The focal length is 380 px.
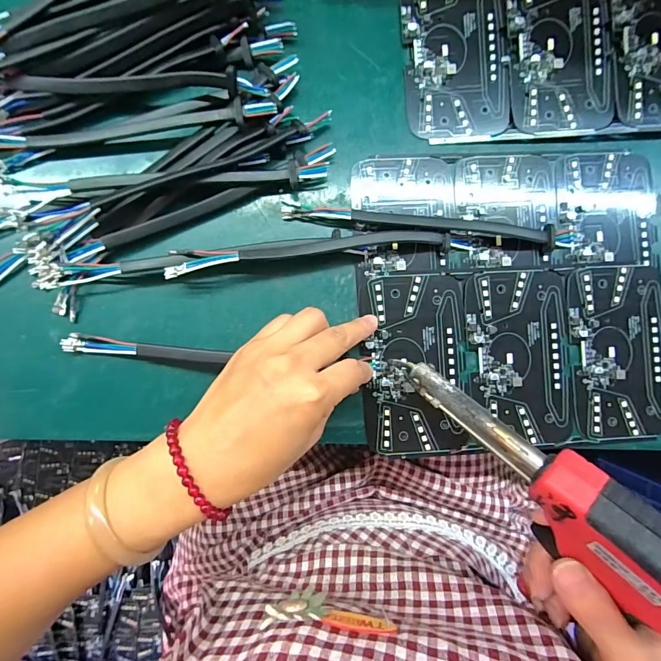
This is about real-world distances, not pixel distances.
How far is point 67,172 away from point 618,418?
447mm

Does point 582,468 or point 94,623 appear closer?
point 582,468

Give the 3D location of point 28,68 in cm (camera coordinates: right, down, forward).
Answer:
(-20.2, -17.5, 25.6)

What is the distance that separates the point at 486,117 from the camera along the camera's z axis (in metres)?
0.292

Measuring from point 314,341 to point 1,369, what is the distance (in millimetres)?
217

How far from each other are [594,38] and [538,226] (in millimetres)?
146

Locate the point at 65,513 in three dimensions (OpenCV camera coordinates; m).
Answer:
(-0.142, 0.098, 0.205)

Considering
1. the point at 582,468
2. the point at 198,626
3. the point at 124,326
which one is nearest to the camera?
the point at 582,468

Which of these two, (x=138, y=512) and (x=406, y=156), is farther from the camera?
(x=406, y=156)

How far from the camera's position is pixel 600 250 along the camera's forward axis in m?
0.294

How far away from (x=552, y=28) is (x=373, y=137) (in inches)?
6.16

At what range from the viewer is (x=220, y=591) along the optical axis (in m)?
0.259

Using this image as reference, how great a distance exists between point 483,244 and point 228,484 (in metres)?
0.242

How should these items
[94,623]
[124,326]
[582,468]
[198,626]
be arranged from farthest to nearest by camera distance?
1. [94,623]
2. [124,326]
3. [198,626]
4. [582,468]

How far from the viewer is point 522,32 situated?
0.291m

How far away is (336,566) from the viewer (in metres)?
0.291

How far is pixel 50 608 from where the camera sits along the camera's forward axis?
20.4cm

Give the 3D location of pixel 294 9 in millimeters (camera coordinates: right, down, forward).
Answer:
(-26, -239, 287)

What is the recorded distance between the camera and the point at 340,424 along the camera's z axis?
27.9cm

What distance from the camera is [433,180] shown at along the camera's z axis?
0.952 ft

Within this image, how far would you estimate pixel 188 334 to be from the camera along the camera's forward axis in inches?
10.79

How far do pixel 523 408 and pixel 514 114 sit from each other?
0.222 meters

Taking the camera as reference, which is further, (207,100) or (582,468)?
(207,100)
